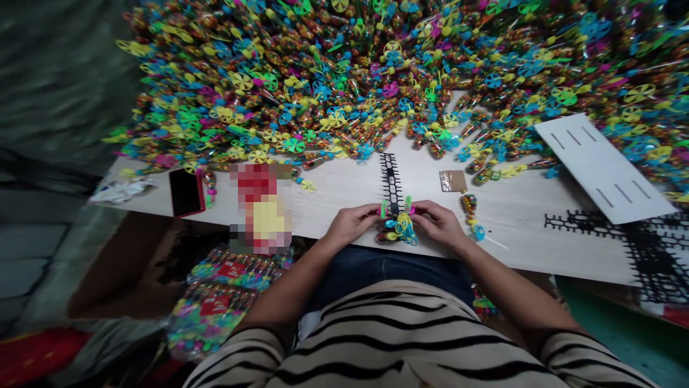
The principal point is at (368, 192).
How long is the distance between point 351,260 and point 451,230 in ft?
0.824

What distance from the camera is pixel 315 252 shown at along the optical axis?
0.915ft

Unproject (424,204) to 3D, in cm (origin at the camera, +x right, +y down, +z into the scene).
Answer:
(9.9, 2.8, 30.3)

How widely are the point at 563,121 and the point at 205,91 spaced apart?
842 millimetres

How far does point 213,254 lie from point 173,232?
0.517 meters

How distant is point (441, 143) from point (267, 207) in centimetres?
54.5

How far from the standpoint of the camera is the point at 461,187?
1.277 ft

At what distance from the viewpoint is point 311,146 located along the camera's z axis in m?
0.435

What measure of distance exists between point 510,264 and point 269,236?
52.4 centimetres

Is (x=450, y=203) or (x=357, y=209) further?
(x=450, y=203)

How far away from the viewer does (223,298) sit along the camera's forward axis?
1.935ft

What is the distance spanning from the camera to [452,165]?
40.8cm

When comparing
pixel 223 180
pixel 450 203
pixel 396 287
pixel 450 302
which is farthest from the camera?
pixel 223 180

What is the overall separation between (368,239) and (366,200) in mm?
114

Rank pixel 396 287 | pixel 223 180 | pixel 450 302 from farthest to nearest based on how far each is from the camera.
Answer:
pixel 223 180 → pixel 396 287 → pixel 450 302

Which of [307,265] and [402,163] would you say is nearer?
[307,265]

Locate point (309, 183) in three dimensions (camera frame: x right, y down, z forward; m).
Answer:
(-0.140, -0.028, 0.414)

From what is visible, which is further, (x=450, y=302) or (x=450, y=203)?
(x=450, y=203)

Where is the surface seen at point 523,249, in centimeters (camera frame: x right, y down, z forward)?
(32.7, 15.7, 35.9)

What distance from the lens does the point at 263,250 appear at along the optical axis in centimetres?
38.5

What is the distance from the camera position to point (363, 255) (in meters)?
0.413

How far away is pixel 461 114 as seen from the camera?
0.427 m

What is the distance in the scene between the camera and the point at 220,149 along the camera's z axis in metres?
0.453
